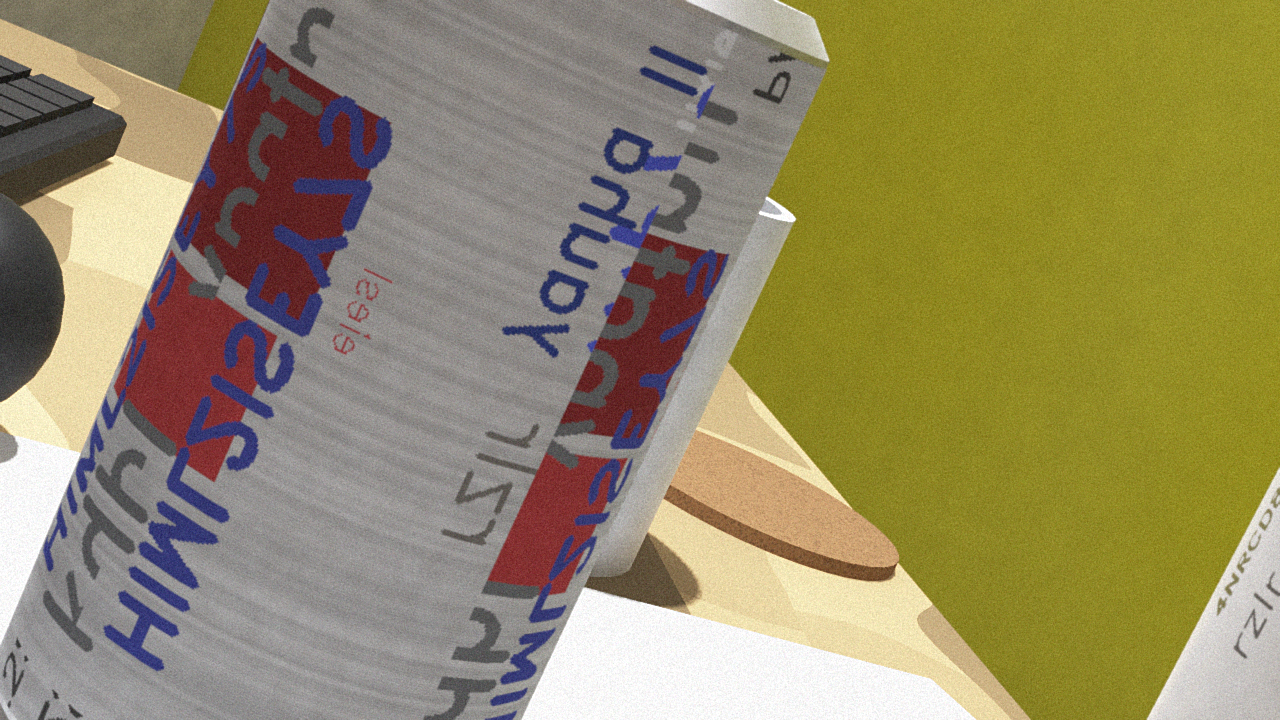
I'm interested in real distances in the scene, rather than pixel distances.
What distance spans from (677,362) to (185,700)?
0.233ft

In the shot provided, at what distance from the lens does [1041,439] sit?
3307mm

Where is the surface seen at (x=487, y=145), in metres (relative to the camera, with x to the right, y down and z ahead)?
(-0.017, -0.024, 0.245)

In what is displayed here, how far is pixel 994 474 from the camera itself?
334.7cm

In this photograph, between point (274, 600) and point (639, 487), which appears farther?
point (639, 487)

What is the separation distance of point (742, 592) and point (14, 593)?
211 millimetres

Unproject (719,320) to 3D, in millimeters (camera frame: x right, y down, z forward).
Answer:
(16, -8, 445)

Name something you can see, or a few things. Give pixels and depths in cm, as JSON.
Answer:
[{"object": "coaster", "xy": [777, 511], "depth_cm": 56.9}]

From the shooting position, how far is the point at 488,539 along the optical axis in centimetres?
25.9

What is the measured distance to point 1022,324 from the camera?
3349 mm

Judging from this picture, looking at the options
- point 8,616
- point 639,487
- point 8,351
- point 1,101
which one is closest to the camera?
point 8,616

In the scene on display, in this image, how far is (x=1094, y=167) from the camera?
3.310 meters

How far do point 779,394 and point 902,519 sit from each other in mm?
311

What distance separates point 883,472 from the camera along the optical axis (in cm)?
346.3

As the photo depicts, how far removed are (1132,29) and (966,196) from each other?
35.7 centimetres

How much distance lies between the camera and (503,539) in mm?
260

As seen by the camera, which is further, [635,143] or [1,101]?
[1,101]

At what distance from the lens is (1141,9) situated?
10.811 feet
